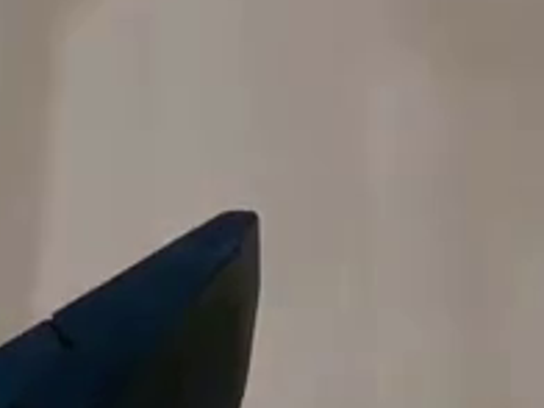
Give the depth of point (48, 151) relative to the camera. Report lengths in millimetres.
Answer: 409mm
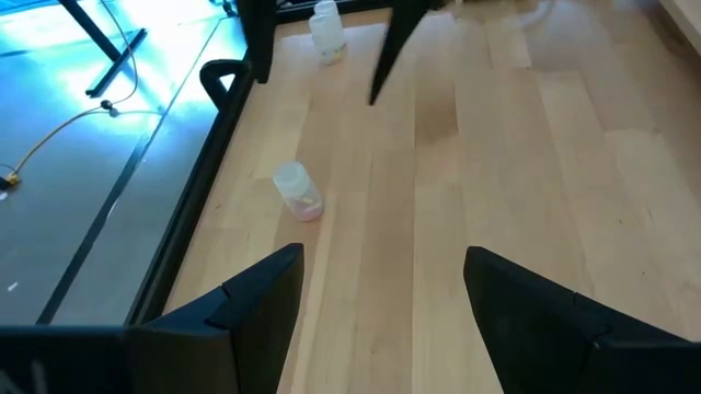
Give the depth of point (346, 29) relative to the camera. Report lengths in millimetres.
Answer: 571mm
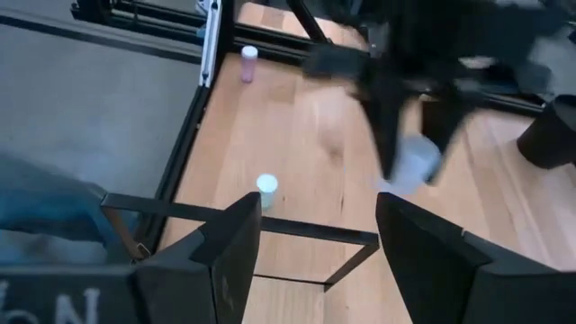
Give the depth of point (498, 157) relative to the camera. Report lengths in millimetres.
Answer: 549mm
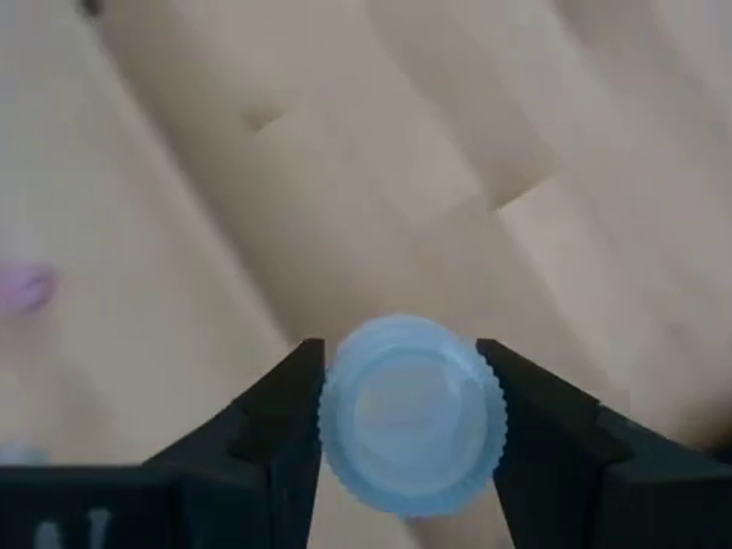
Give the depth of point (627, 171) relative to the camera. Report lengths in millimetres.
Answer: 285mm
